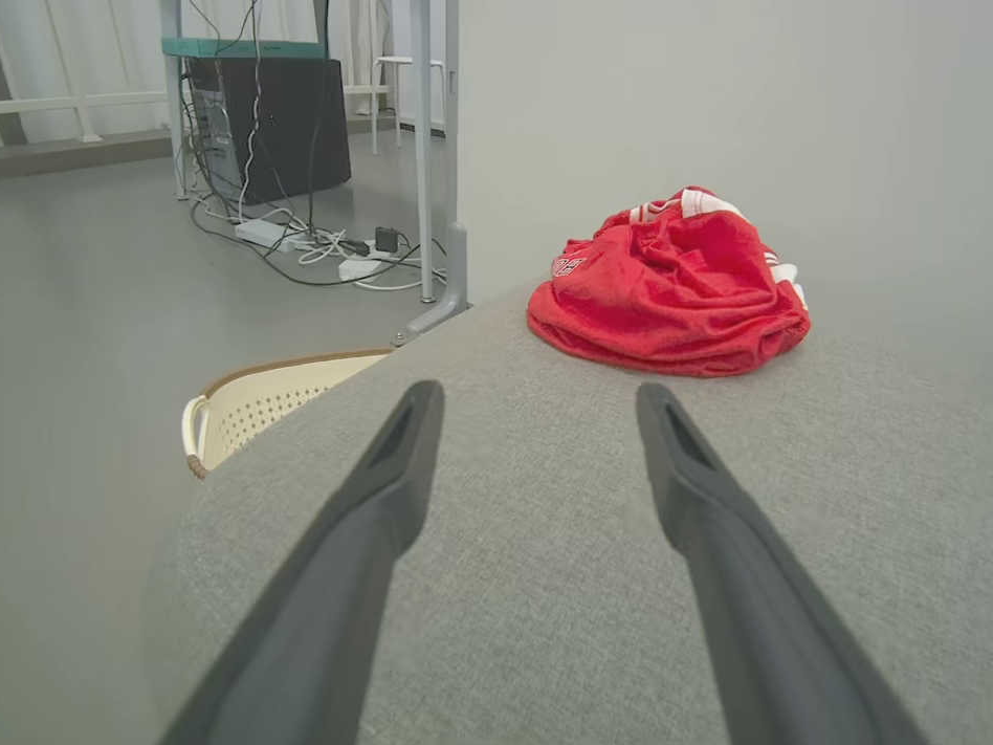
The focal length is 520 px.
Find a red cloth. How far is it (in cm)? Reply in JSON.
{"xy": [662, 300], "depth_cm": 33.7}
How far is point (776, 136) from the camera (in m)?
0.701
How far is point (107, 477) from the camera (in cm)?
79.6
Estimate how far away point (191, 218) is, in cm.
174.5
